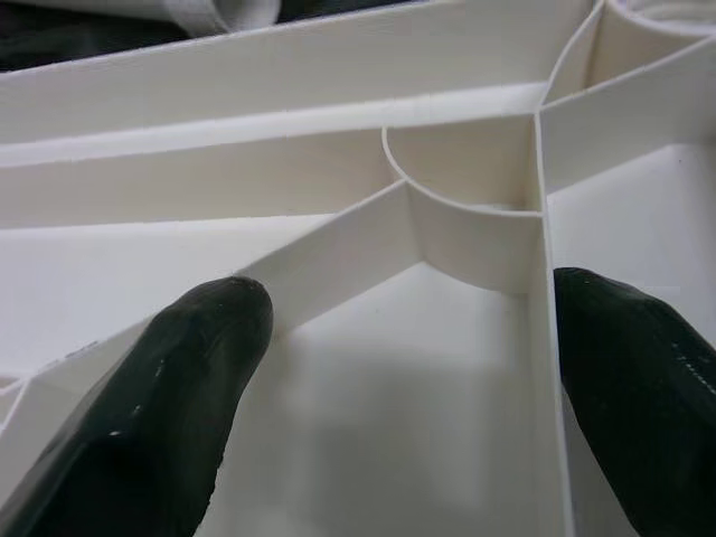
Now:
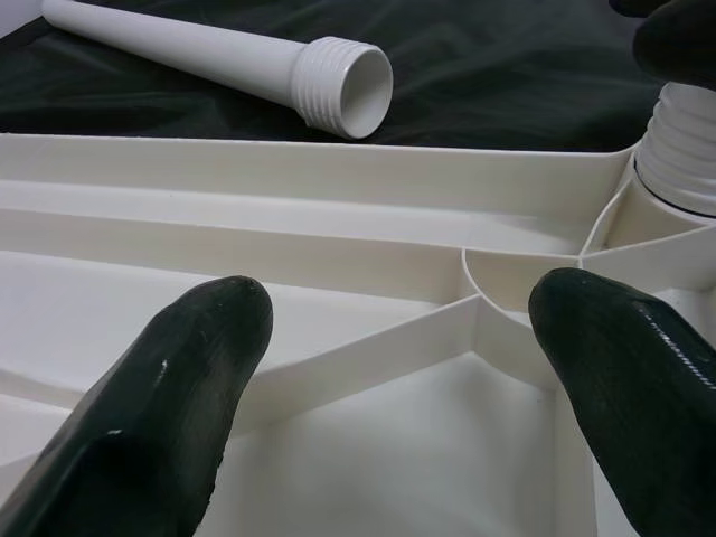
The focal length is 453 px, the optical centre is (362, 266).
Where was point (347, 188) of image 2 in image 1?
[221, 104]
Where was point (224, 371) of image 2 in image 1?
on the gripper
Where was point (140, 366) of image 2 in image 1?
on the gripper
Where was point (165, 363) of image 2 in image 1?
on the gripper
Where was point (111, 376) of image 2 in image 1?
on the gripper
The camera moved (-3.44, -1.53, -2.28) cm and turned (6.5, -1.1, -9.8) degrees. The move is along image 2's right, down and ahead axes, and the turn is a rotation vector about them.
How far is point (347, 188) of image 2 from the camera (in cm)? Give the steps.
Match in image 1: (221, 104)
Lens distortion: small
With the camera's turn undone = (221, 104) rotated by (-6.5, 1.1, 9.8) degrees = (259, 141)
Disparity in x = 259 - 347 = -88 px
Pixels from centre = 259 - 362 = -103 px
Depth = (focal length * move right - pixels from centre * move ahead) / disparity = (453 * (-3.44) - (-103) * (-2.28)) / (-88) = (-1558.32 - 234.84) / (-88) = -1793.16 / (-88) = 20.4 cm
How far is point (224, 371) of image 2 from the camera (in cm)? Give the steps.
Match in image 1: it moves with the camera, so can't triangulate
Estimated depth ~ 7.5 cm
